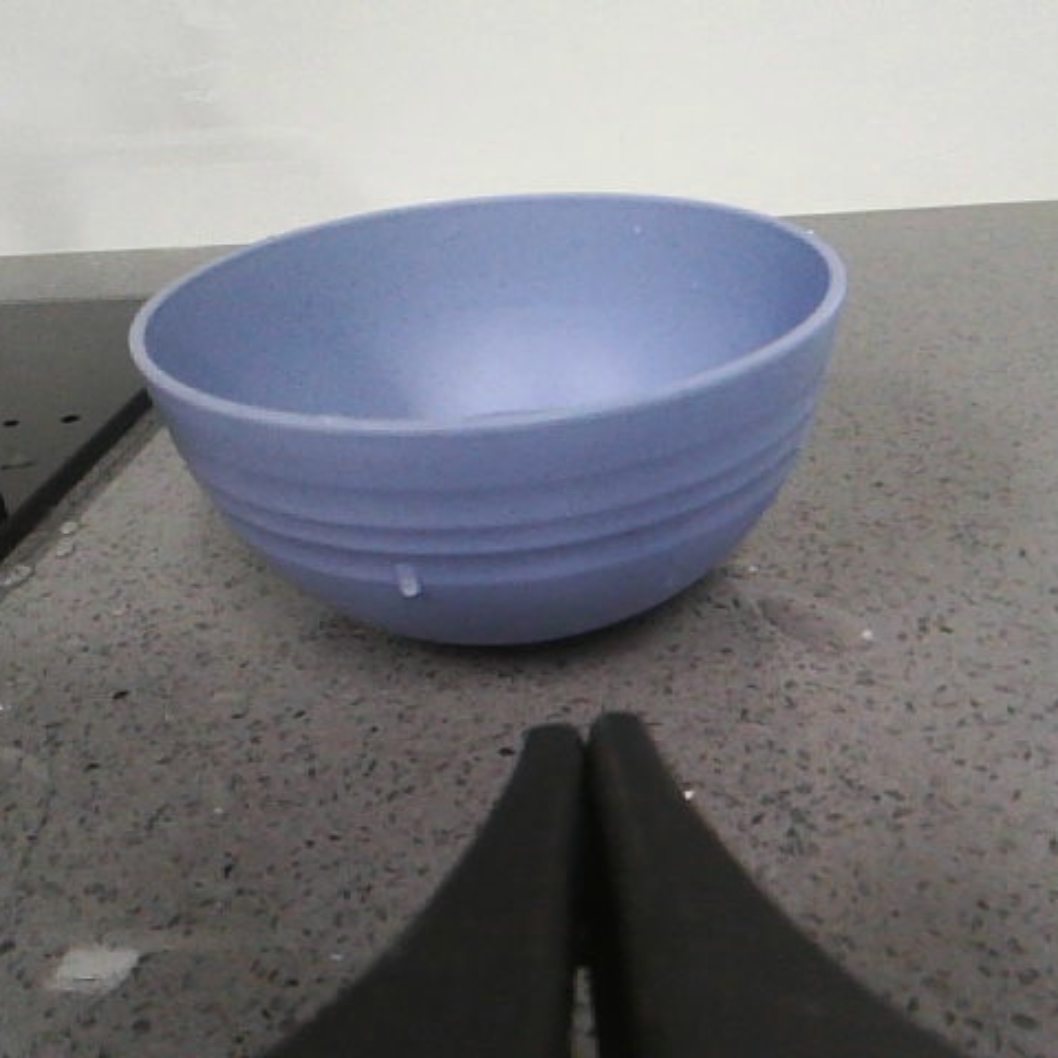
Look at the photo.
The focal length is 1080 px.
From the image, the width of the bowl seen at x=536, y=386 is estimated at 12 centimetres.
